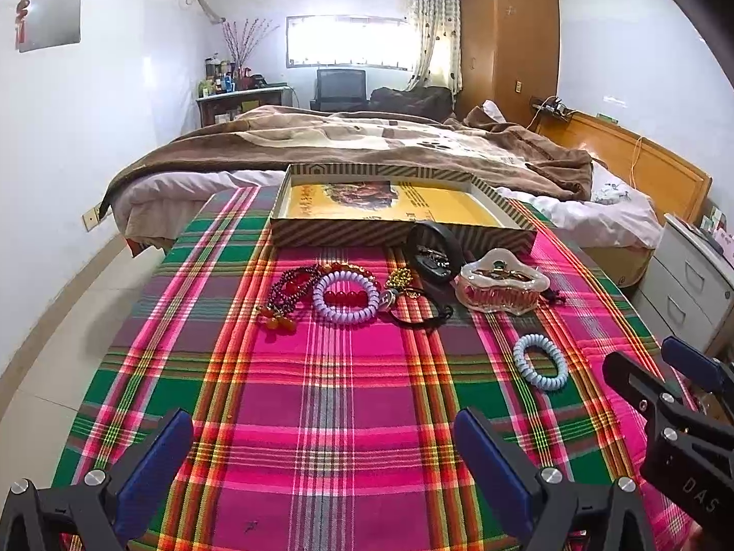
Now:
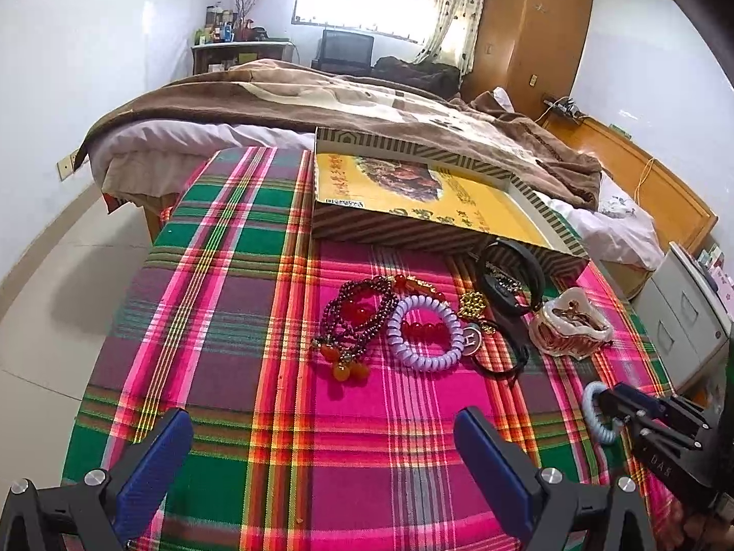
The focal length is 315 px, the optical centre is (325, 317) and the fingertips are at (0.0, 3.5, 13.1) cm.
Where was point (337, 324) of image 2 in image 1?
[278, 296]
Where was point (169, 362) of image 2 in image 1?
[164, 329]
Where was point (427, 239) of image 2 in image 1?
[367, 235]
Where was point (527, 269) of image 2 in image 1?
[443, 241]
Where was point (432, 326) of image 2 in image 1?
[354, 293]
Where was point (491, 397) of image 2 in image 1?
[405, 342]
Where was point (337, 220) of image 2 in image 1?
[290, 230]
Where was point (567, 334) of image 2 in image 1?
[485, 286]
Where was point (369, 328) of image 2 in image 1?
[296, 294]
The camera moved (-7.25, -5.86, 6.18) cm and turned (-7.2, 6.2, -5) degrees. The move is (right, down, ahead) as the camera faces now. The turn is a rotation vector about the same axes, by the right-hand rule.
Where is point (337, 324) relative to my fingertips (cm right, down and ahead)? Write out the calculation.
Same point in image 1: (278, 296)
Lens distortion: small
Corrected for the turn = (278, 296) rotated by (7.2, -6.2, 5) degrees = (245, 249)
Shift in x = 245 - 337 = -92 px
Pixels from centre = 245 - 325 = -80 px
Depth = (focal length · move right - pixels from centre · move ahead) / shift = (315 · (-7.25) - (-80) · 6.18) / (-92) = (-2283.75 - (-494.4)) / (-92) = -1789.35 / (-92) = 19.4 cm
Right of the camera = (x - centre x) · depth / focal length = (337 - 325) · 19.4 / 315 = 0.7 cm
Down from the camera = (y - centre y) · depth / focal length = (324 - 317) · 19.4 / 315 = 0.4 cm
From the fingertips = (right, down, depth) - fingertips = (0.7, 0.4, 19.4) - (0.0, 3.5, 13.1) = (0.7, -3.1, 6.3) cm
Between the fingers? no
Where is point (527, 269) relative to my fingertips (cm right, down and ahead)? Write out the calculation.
Same point in image 1: (443, 241)
Lens distortion: too large to triangulate
Depth ≈ 20.3 cm
Right of the camera ≈ 15.5 cm
Down from the camera ≈ -3.7 cm
From the fingertips = (right, down, depth) - fingertips = (15.5, -3.7, 20.3) - (0.0, 3.5, 13.1) = (15.5, -7.2, 7.2) cm
Between the fingers? no
